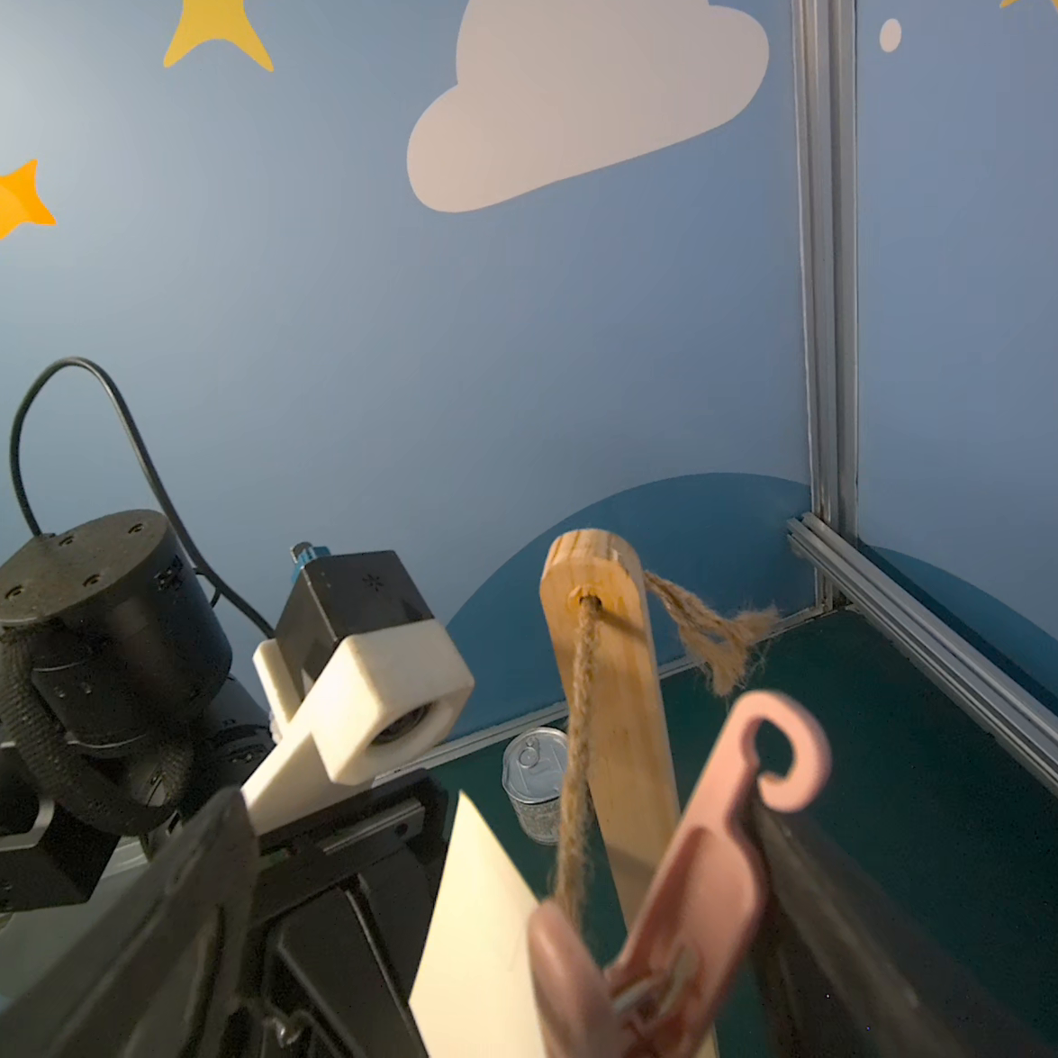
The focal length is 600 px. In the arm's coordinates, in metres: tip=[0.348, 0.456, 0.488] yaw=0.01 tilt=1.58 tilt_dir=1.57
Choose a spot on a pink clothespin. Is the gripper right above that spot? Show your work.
Pink clothespin: at (690, 917)
Spot straight below the gripper: (513, 912)
Error right in the picture ≈ 0.028 m
Error up in the picture ≈ -0.013 m
Picture right, in the arm's axes = (cos(yaw), sin(yaw)) = (cos(0.01), sin(0.01)) = (1.000, 0.010)
Picture up, in the arm's axes = (-sin(yaw), cos(yaw)) = (-0.010, 1.000)
Move = error right × picture right + error up × picture up = 0.028 × (1.000, 0.010) + (-0.013) × (-0.010, 1.000) = (0.028, -0.013) m
Goal = tip + move = (0.348, 0.456) + (0.028, -0.013) = (0.376, 0.443) m
Distance to move = √(0.028² + (-0.013)²) = 0.031 m
Lined up (within 0.02 m)? 0.031 ≥ 0.02, so no
